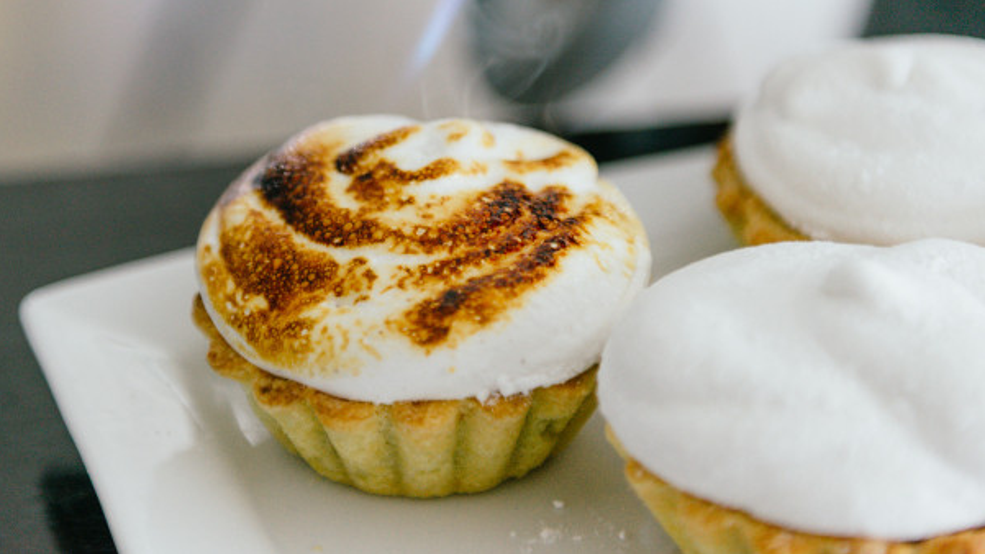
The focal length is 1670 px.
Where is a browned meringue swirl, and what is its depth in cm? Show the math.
Position in the image: (394, 236)
Opposite edges: (200, 269), (617, 204)
Size in the image = sqrt((617 - 200)^2 + (269 - 204)^2) = 422 px
Physical size: about 7.1 cm
Depth = focal length * physical size / size in the image = 1670 * 7.1 / 422 = 28.1 cm
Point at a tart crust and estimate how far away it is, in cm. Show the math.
Position in the image: (408, 430)
Opposite edges: (208, 361), (572, 436)
Size in the image = sqrt((572 - 208)^2 + (436 - 361)^2) = 372 px
Physical size: about 6.1 cm
Depth = focal length * physical size / size in the image = 1670 * 6.1 / 372 = 27.4 cm
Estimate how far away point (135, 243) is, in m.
0.372
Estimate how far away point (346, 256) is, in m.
0.277
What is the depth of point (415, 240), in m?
0.277
